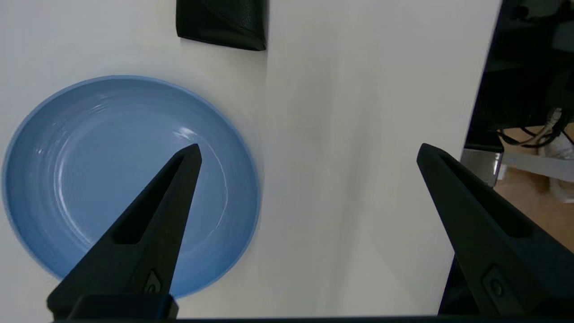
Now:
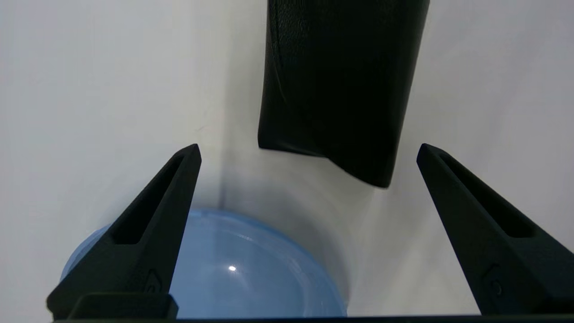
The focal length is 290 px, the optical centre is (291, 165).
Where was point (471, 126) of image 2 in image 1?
[324, 21]
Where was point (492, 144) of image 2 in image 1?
[341, 34]
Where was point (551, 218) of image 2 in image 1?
[393, 91]
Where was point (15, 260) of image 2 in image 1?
out of view
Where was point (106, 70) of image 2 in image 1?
out of view
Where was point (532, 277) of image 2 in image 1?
on the gripper
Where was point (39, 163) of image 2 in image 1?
out of view
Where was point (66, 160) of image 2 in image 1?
[16, 59]
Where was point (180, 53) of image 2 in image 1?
out of view
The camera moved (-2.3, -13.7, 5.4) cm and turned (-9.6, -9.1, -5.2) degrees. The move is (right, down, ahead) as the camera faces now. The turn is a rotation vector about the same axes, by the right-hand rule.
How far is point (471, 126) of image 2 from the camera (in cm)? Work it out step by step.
In image 1: (324, 21)
Lens distortion: small
With the camera's turn undone = (324, 21) rotated by (9.6, 9.1, 5.2) degrees = (396, -46)
Shift in y = -46 - 126 = -172 px
Pixels from centre = -46 - 165 = -211 px
Depth = (focal length * move down - pixels from centre * move ahead) / shift = (290 * (-13.7) - (-211) * 5.4) / (-172) = (-3973 - (-1139.4)) / (-172) = -2833.6 / (-172) = 16.5 cm
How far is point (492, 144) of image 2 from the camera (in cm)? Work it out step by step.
In image 1: (341, 34)
Lens distortion: small
With the camera's turn undone = (341, 34) rotated by (9.6, 9.1, 5.2) degrees = (414, -30)
Shift in y = -30 - 144 = -174 px
Pixels from centre = -30 - 165 = -195 px
Depth = (focal length * move down - pixels from centre * move ahead) / shift = (290 * (-13.7) - (-195) * 5.4) / (-174) = (-3973 - (-1053)) / (-174) = -2920 / (-174) = 16.8 cm
